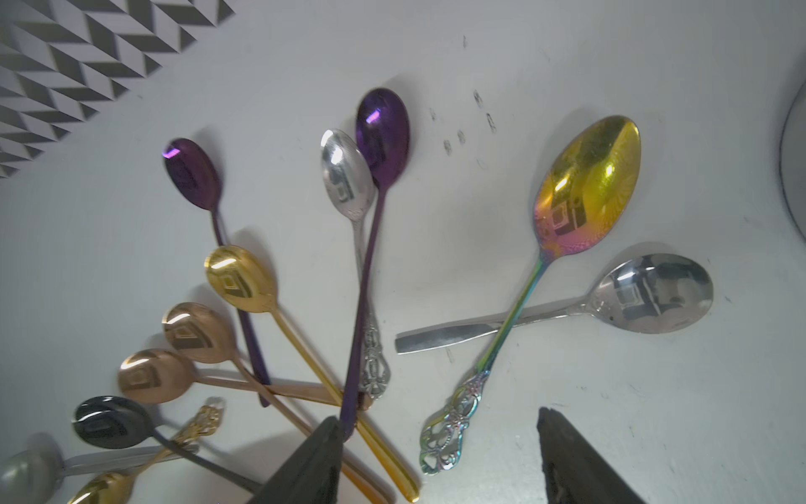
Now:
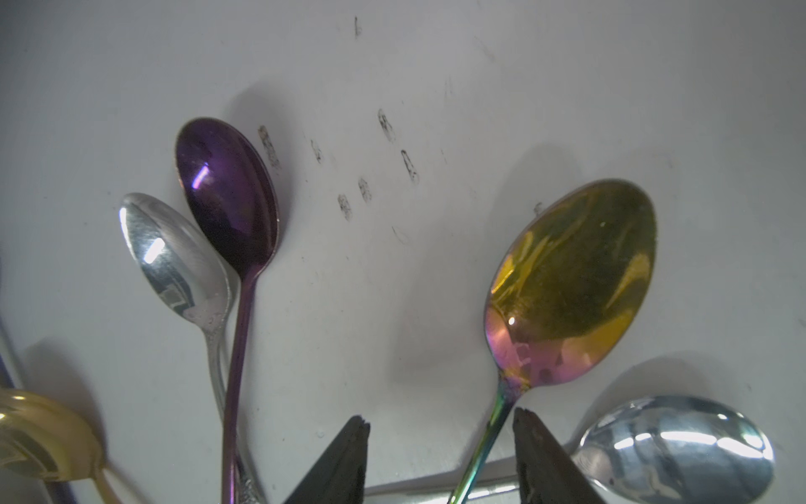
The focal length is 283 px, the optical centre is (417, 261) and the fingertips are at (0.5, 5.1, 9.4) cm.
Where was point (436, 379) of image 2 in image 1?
[497, 254]
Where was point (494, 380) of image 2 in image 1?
[536, 251]
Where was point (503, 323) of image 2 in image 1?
[544, 211]
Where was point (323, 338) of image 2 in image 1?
[426, 228]
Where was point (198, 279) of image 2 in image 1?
[357, 182]
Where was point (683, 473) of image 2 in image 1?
[661, 303]
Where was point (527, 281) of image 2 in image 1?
[561, 182]
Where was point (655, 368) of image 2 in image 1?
[644, 246]
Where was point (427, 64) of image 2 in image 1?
[508, 62]
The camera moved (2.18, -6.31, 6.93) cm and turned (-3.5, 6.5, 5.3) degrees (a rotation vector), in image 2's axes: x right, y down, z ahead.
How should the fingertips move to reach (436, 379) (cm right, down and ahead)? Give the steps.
In image 1: (497, 254)
Lens distortion: small
With the camera's turn undone = (497, 254) rotated by (3.5, -6.5, -5.3) degrees = (462, 231)
Disparity in y = 231 - 379 = -148 px
Pixels from centre = 231 - 261 = -30 px
Depth = (focal length × move down - pixels from centre × move ahead) / disparity = (283 × (-6.31) - (-30) × 6.93) / (-148) = (-1785.73 - (-207.9)) / (-148) = -1577.83 / (-148) = 10.7 cm
Right of the camera ≈ 0.7 cm
Down from the camera ≈ 4.2 cm
From the fingertips = (right, down, depth) - fingertips = (0.7, 4.2, 10.7) - (0.5, 5.1, 9.4) = (0.2, -0.9, 1.3) cm
Between the fingers? no
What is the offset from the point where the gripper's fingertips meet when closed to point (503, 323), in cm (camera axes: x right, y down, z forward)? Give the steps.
In image 1: (544, 211)
Lens distortion: small
With the camera's turn undone = (544, 211) rotated by (3.5, -6.5, -5.3) degrees = (503, 186)
Disparity in y = 186 - 323 = -137 px
Pixels from centre = 186 - 261 = -75 px
Depth = (focal length × move down - pixels from centre × move ahead) / disparity = (283 × (-6.31) - (-75) × 6.93) / (-137) = (-1785.73 - (-519.75)) / (-137) = -1265.98 / (-137) = 9.2 cm
Right of the camera = (x - centre x) × depth / focal length = (503 - 417) × 9.2 / 283 = 2.8 cm
Down from the camera = (y - centre y) × depth / focal length = (323 - 261) × 9.2 / 283 = 2.0 cm
From the fingertips = (right, down, depth) - fingertips = (2.8, 2.0, 9.2) - (0.5, 5.1, 9.4) = (2.3, -3.1, -0.2) cm
Between the fingers? no
